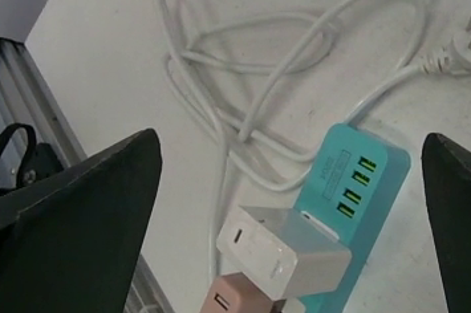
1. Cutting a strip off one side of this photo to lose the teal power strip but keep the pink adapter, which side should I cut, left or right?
Right.
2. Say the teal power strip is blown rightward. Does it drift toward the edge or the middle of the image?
The edge.
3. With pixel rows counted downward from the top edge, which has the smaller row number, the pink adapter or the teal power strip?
The teal power strip.
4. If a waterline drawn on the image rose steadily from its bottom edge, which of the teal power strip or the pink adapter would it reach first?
The pink adapter.
